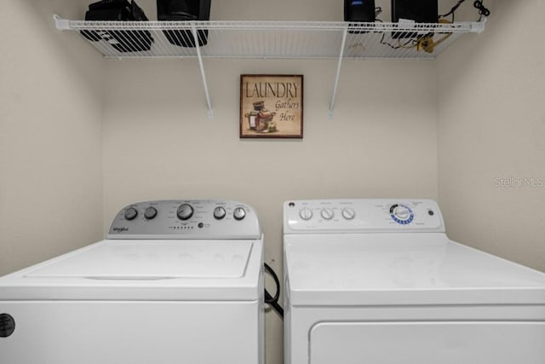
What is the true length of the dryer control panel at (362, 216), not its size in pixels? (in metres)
Measured end to end, the dryer control panel at (362, 216) is approximately 0.64 m.
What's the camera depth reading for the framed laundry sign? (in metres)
In camera coordinates, the framed laundry sign has a depth of 1.65 m.
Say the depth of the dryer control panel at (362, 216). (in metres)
In this image, the depth of the dryer control panel at (362, 216) is roughly 1.46 m.
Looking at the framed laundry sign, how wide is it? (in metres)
The framed laundry sign is approximately 0.33 m in width.
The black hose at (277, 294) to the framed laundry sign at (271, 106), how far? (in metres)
The real-world distance between the black hose at (277, 294) and the framed laundry sign at (271, 106) is approximately 0.85 m.
